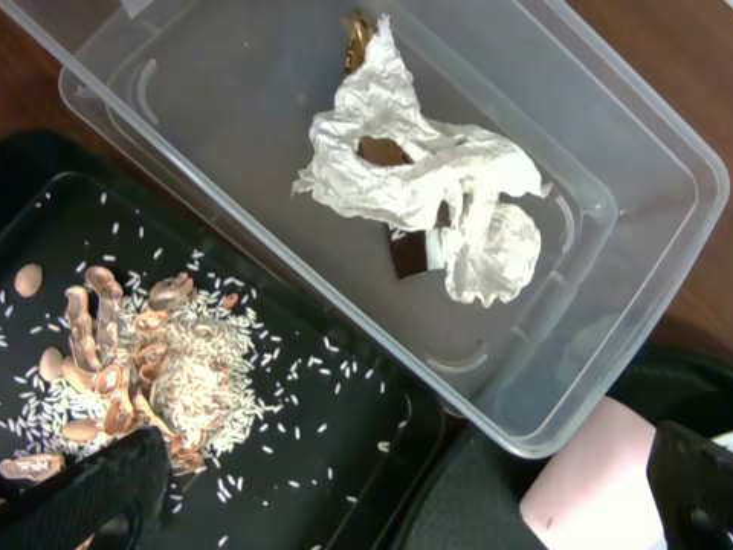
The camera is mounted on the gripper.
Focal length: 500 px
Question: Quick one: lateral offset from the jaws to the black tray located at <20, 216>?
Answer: left: 21.7 centimeters

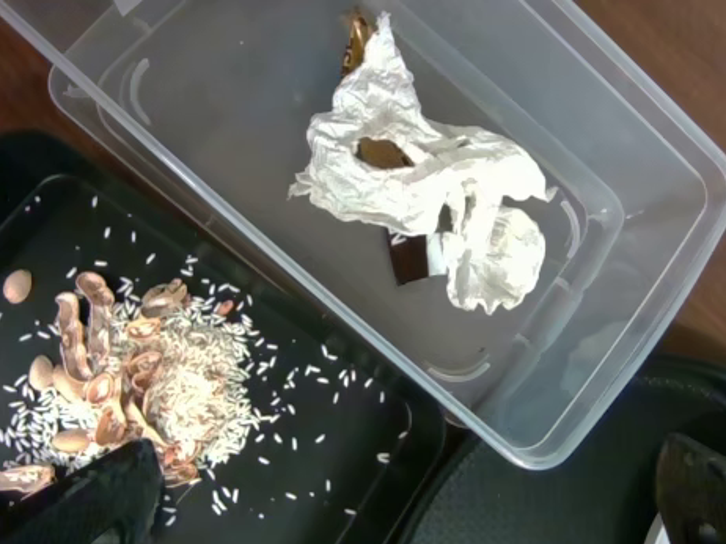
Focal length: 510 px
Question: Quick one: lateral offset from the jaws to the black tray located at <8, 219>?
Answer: left: 21.7 centimeters

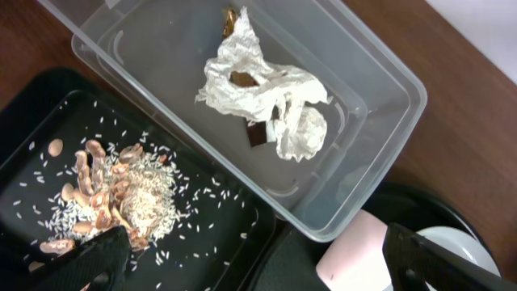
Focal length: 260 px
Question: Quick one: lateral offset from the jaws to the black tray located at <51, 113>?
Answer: left: 21.7 centimeters

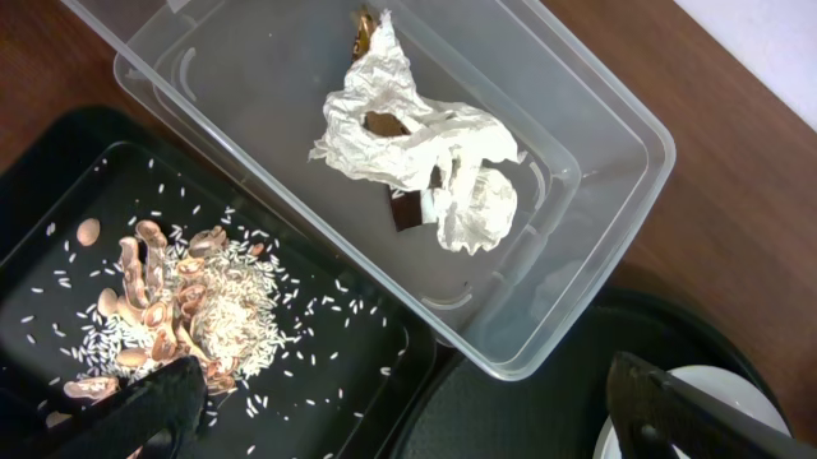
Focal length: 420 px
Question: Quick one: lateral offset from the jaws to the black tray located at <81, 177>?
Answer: left: 21.7 centimeters

